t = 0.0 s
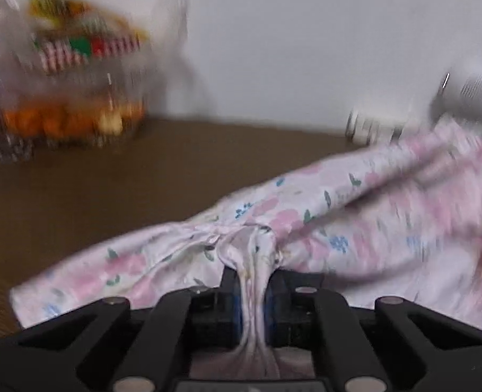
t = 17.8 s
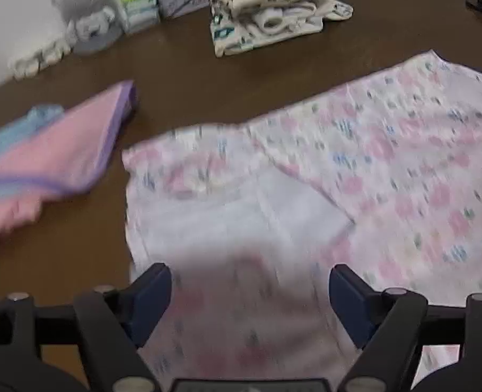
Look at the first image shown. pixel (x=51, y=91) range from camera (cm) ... 41.1
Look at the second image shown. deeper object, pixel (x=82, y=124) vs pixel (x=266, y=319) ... pixel (x=82, y=124)
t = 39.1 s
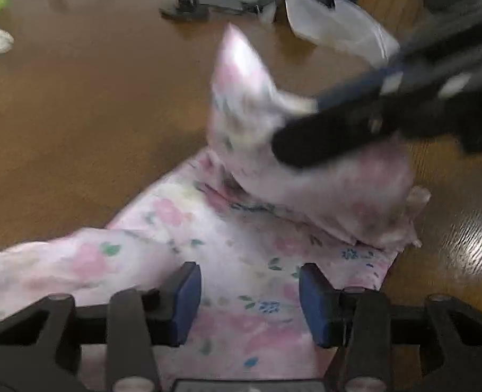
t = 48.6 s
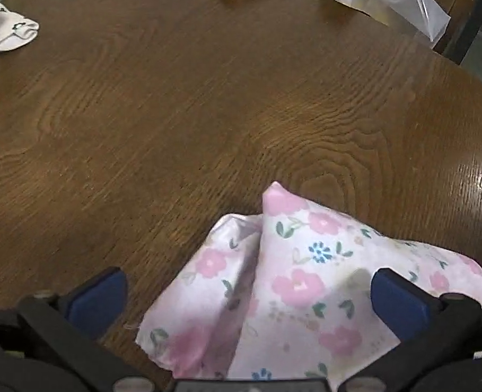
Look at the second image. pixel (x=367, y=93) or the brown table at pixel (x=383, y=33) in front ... pixel (x=367, y=93)
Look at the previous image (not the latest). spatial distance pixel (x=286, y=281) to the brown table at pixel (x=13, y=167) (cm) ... 17.5
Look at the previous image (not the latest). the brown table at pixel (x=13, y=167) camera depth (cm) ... 21.5
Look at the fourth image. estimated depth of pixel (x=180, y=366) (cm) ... 15.1
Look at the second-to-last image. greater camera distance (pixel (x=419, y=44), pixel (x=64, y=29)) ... pixel (x=64, y=29)
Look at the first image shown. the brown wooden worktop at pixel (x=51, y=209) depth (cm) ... 32.8
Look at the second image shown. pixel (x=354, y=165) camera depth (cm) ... 27.6
